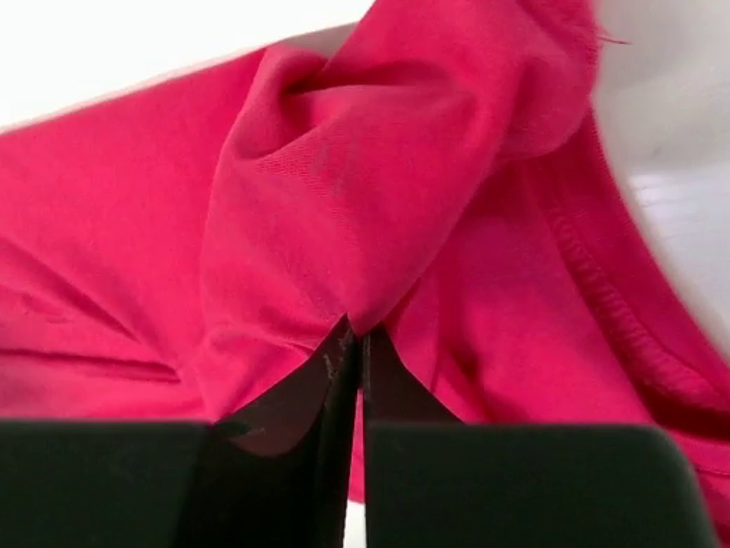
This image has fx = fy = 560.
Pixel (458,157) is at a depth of 13.0 cm.
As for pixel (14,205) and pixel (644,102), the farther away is pixel (14,205).
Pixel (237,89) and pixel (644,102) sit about 12.1 cm from each other.
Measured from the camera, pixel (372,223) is 13.8 cm away.
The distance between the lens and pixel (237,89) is 17.9 cm.
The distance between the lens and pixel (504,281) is 17.1 cm.
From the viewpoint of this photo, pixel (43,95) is 22.4 cm away.
